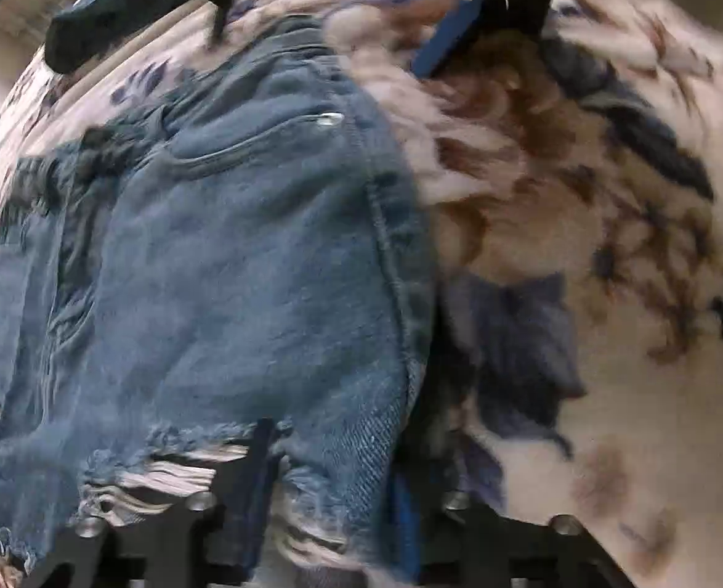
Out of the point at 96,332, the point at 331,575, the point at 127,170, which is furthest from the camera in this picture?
the point at 127,170

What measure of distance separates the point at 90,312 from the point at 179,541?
0.509 ft

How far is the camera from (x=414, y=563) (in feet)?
0.212

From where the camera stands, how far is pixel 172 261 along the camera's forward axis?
0.147 metres

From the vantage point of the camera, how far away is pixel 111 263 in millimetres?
163

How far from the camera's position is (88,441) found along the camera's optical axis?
135mm

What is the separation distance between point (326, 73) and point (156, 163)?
0.097 metres

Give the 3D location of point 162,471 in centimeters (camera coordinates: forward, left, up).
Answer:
(11.3, 7.2, -6.4)

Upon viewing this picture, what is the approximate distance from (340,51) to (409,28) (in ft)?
0.129

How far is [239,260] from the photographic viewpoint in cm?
13.9

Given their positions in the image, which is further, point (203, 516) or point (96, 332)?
point (96, 332)

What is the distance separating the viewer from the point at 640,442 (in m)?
0.096

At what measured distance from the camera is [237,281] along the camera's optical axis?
137 millimetres

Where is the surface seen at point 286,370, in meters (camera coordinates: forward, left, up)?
(0.116, 0.024, -0.024)

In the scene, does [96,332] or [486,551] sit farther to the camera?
[96,332]

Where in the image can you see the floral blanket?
[630,404]

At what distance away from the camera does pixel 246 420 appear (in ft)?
0.382

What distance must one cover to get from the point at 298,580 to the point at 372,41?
0.237m
